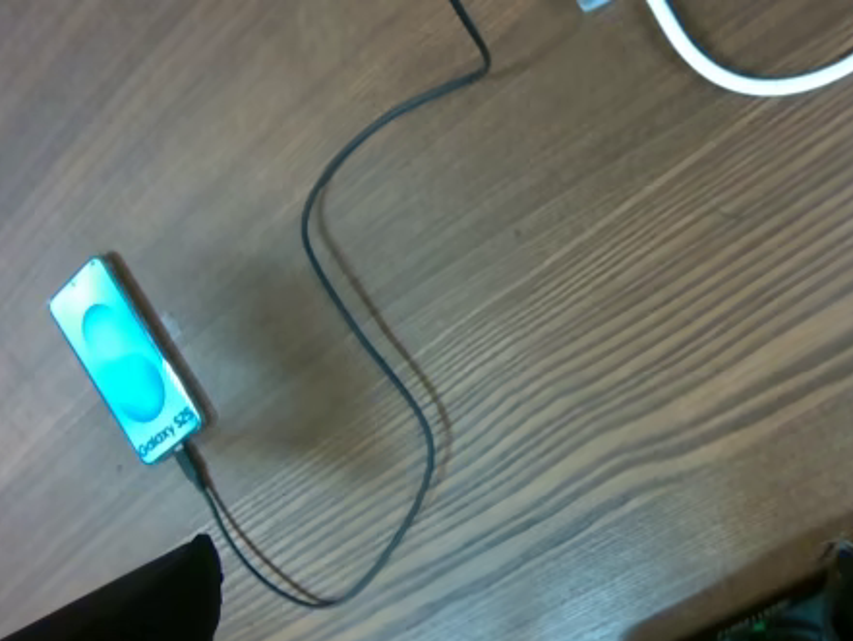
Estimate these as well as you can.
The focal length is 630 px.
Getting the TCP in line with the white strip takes 11.4cm to the right and 6.0cm up.
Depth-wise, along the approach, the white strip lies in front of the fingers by 27.2cm.
